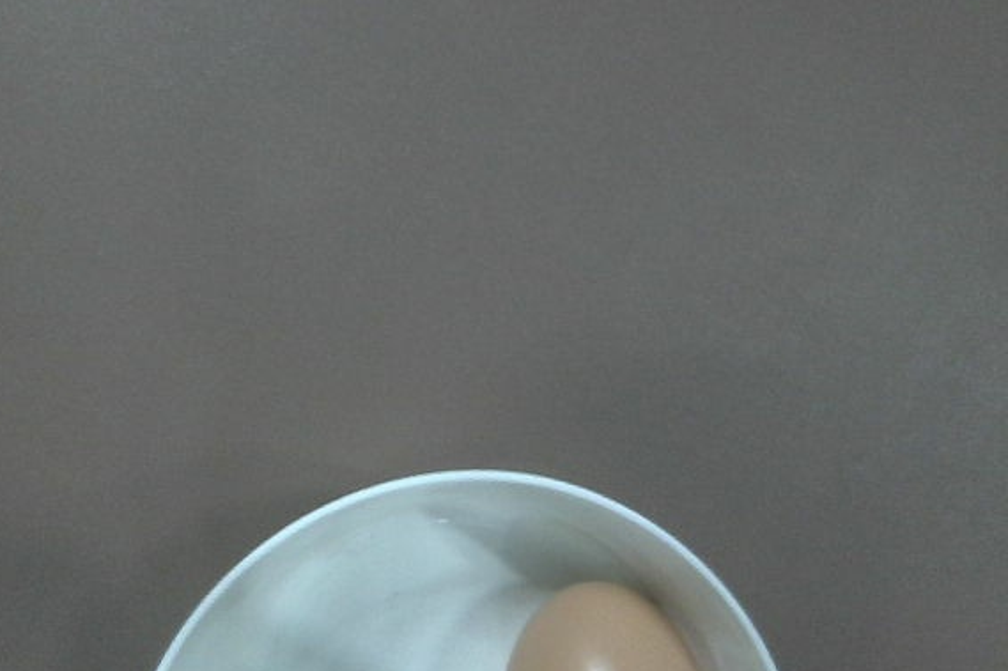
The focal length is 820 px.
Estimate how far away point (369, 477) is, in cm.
18.9
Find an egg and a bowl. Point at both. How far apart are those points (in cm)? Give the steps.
Egg: pixel (601, 666), depth ~ 15.4 cm
Bowl: pixel (372, 622), depth ~ 18.2 cm
Difference in the image plane ~ 4.5 cm
Depth difference = 18.2 - 15.4 = 2.8 cm
Straight-line distance = sqrt(difference in the image plane**2 + depth difference**2) = sqrt(4.5**2 + 2.8**2) = 5.3 cm
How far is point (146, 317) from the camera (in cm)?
18.9
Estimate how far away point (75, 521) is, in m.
0.184
